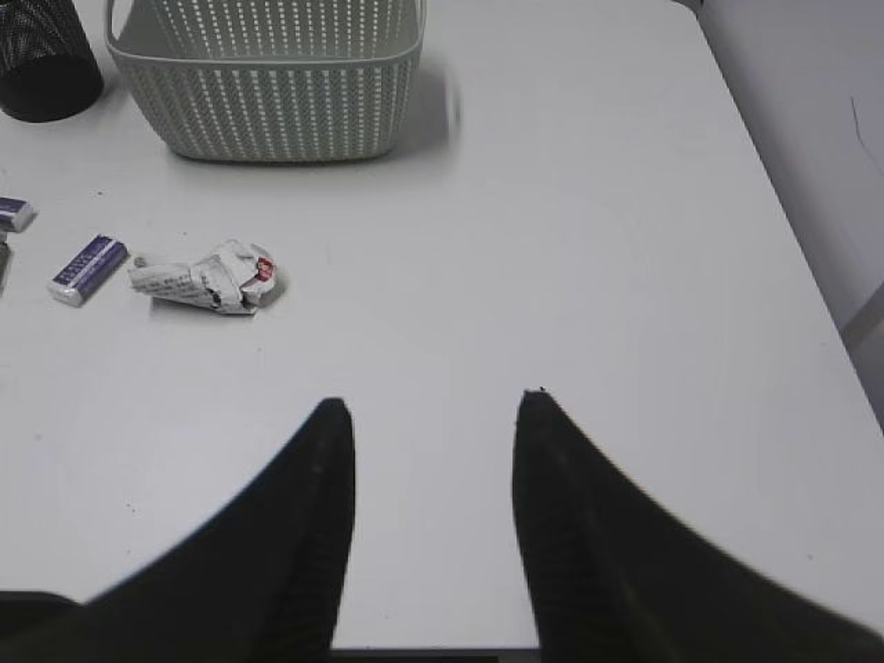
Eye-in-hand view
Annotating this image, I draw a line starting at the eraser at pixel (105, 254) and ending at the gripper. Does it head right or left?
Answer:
right
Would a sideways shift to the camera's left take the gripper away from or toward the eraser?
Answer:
toward
